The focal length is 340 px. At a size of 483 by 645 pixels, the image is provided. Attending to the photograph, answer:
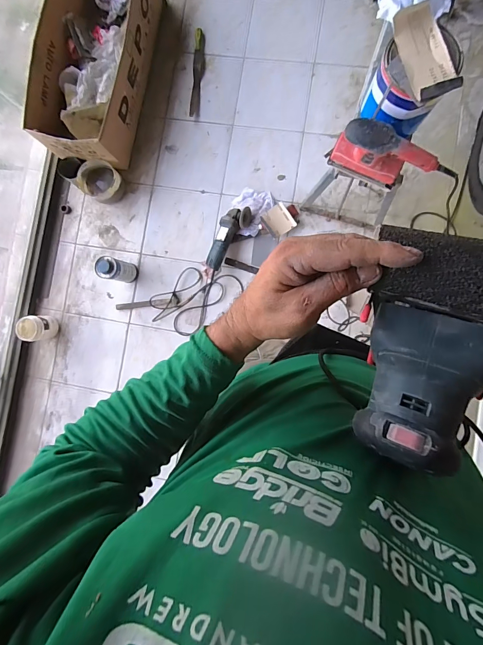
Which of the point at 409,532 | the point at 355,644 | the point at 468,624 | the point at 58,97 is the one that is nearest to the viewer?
the point at 355,644

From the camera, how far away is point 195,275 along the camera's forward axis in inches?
58.43

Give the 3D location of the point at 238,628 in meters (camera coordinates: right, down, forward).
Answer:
(-0.001, 0.129, 0.158)

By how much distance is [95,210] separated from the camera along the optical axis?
154.2 centimetres

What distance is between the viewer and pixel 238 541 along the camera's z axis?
0.190 m

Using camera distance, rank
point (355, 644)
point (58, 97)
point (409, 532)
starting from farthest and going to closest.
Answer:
point (58, 97) > point (409, 532) > point (355, 644)

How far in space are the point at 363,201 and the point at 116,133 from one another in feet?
3.484

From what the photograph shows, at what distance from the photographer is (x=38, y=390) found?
1.633 m

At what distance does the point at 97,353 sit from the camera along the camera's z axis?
1618 millimetres

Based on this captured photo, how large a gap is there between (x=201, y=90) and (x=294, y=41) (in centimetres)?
47.8

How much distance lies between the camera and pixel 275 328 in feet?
0.923

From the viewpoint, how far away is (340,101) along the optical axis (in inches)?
58.48

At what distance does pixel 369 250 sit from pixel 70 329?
1.640 meters

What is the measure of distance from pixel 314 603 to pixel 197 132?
1.663 meters

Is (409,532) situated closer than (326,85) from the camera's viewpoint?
Yes

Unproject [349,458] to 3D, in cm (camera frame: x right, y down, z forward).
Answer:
(8.3, 10.3, 27.4)

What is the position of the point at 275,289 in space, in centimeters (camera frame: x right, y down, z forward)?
(2.7, -2.7, 26.7)

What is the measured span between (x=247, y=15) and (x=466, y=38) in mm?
990

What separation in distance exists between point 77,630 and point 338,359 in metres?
0.339

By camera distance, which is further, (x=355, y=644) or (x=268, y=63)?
(x=268, y=63)

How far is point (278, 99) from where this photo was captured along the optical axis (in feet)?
4.826

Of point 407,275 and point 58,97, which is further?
point 58,97

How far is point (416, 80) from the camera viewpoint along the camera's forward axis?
72.6 centimetres
